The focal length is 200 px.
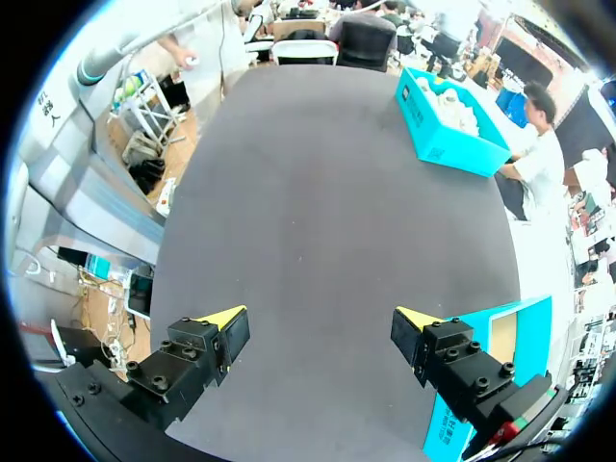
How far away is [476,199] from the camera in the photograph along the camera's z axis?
0.453m

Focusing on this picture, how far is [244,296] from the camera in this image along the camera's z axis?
0.352 meters

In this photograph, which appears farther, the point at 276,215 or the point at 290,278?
the point at 276,215

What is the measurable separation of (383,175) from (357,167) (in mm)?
65

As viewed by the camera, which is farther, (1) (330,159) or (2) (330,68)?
(2) (330,68)

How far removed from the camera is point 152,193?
1.286 metres

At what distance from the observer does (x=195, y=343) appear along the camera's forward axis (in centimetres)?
6.1

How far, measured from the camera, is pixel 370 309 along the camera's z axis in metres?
0.353

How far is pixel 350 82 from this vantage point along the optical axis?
618 mm

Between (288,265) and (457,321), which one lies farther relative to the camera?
(288,265)

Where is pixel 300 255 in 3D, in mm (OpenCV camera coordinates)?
(-39, 36, 384)

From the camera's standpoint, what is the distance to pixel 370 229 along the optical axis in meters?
0.407

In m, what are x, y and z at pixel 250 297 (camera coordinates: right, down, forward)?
(-0.133, 0.114, 0.352)

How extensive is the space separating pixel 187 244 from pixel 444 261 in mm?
572

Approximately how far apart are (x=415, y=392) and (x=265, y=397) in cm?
30.0

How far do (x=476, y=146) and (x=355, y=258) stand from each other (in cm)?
44.9

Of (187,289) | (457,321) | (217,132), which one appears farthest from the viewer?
(217,132)

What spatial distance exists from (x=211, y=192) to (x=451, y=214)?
592 millimetres

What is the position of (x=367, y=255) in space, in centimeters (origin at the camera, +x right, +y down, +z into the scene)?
(8.9, 3.7, 38.8)

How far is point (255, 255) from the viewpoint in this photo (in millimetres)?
380

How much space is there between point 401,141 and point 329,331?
520 mm

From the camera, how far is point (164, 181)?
1.331 meters

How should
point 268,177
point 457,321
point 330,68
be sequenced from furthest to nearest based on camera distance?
point 330,68
point 268,177
point 457,321
